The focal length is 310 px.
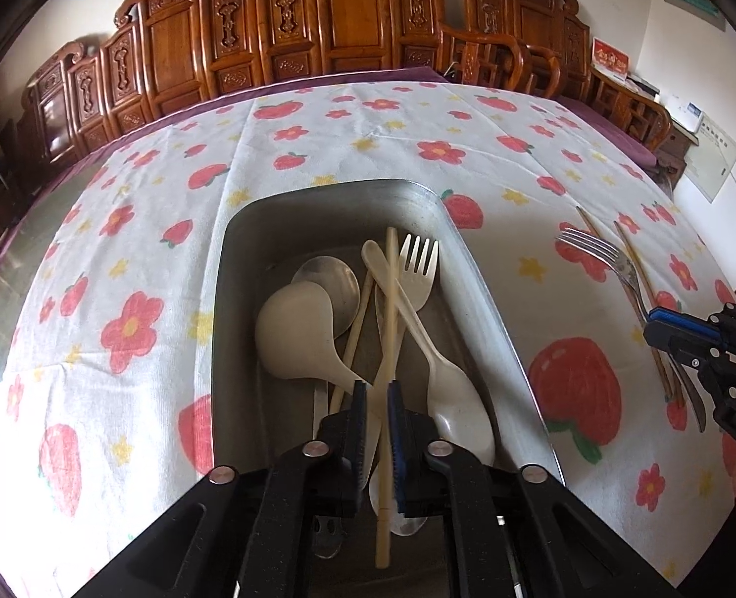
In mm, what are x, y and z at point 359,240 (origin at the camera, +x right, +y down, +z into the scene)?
(-6, -40, 203)

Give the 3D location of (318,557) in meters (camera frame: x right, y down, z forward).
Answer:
(-0.025, 0.122, 0.104)

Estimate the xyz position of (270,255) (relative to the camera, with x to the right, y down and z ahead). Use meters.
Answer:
(-0.065, -0.029, 0.195)

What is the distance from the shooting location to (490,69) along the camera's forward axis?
0.646 metres

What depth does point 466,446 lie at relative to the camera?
123 mm

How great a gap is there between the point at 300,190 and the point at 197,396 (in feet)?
0.450

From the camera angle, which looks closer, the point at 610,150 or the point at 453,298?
the point at 453,298

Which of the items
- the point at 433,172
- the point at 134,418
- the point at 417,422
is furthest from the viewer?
the point at 433,172

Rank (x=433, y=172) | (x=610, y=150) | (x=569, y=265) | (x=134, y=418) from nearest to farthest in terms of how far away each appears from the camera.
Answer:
(x=134, y=418) < (x=569, y=265) < (x=433, y=172) < (x=610, y=150)

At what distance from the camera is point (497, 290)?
0.639 feet

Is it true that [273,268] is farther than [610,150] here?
No

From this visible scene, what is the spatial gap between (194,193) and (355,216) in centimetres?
20.4

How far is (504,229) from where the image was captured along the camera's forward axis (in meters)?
0.230

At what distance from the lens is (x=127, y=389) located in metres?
0.152

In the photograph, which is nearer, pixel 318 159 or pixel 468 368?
pixel 468 368

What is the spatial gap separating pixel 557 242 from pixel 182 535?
0.293m

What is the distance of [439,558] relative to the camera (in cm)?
10.4

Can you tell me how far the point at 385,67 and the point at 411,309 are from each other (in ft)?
3.861

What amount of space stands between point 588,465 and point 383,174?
284mm

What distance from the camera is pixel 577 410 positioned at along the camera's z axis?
0.472ft

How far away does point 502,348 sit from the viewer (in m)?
0.117

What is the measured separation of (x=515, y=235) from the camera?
227mm

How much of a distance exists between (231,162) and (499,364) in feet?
1.112
